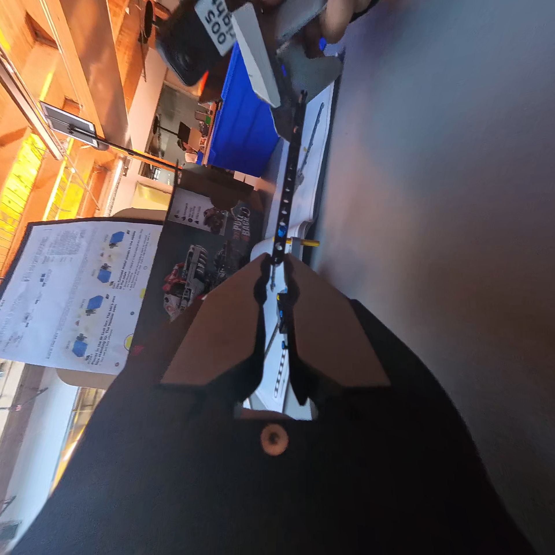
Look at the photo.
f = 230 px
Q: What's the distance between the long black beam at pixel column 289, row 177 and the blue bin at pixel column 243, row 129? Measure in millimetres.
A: about 293 mm
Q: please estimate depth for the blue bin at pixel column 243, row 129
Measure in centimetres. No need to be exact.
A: about 38 cm
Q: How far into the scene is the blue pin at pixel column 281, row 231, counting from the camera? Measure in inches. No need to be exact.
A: about 6 in
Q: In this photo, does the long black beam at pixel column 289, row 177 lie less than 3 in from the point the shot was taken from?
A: no
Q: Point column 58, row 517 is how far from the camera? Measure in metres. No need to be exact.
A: about 0.04 m
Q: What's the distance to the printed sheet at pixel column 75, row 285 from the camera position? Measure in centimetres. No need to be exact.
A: about 44 cm
